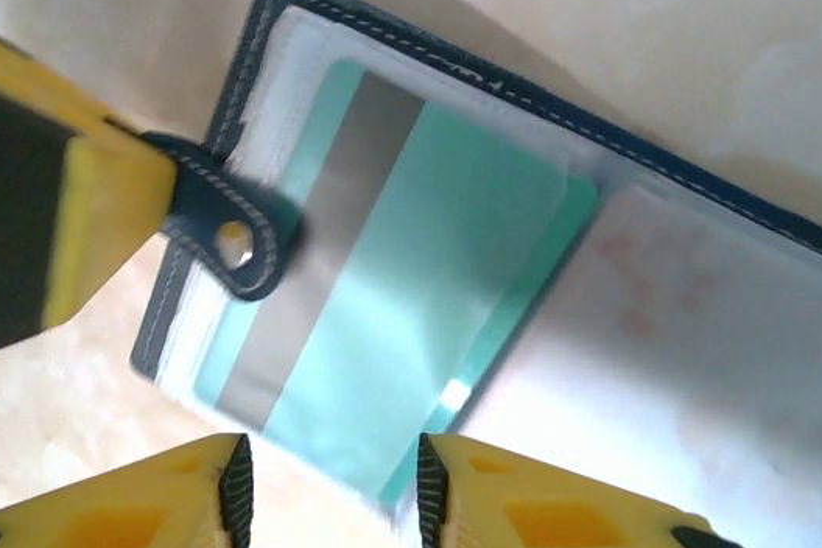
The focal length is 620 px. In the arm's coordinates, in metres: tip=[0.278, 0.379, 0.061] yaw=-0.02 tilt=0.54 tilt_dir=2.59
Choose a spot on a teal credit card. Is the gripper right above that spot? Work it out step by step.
Teal credit card: at (441, 226)
Where the gripper would land: (421, 370)
Offset right in the picture: about 0.003 m
Offset up in the picture: about 0.031 m
Picture right, in the arm's axes = (cos(yaw), sin(yaw)) = (cos(-0.02), sin(-0.02)) = (1.000, -0.020)
Picture up, in the arm's axes = (-sin(yaw), cos(yaw)) = (0.020, 1.000)
Move = offset right * picture right + offset up * picture up = 0.003 * (1.000, -0.020) + 0.031 * (0.020, 1.000) = (0.004, 0.031) m
Target = tip + move = (0.278, 0.379) + (0.004, 0.031) = (0.282, 0.410) m
Distance to move = sqrt(0.004^2 + 0.031^2) = 0.031 m
Lined up (within 0.02 m)? 0.031 >= 0.02, so no
